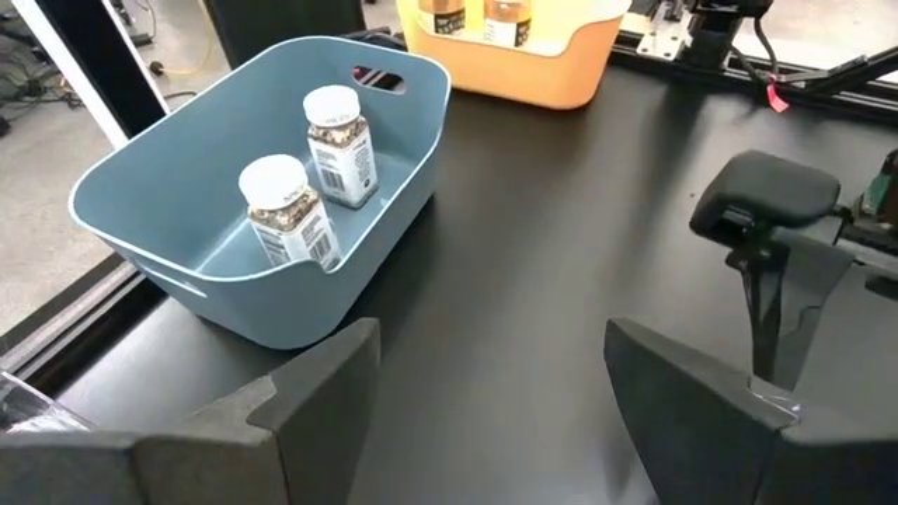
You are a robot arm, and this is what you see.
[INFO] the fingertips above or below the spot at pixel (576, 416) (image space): above
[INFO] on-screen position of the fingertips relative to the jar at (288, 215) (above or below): below
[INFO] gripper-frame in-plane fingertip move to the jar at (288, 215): 130 mm left, 28 mm down
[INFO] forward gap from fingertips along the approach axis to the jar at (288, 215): 222 mm
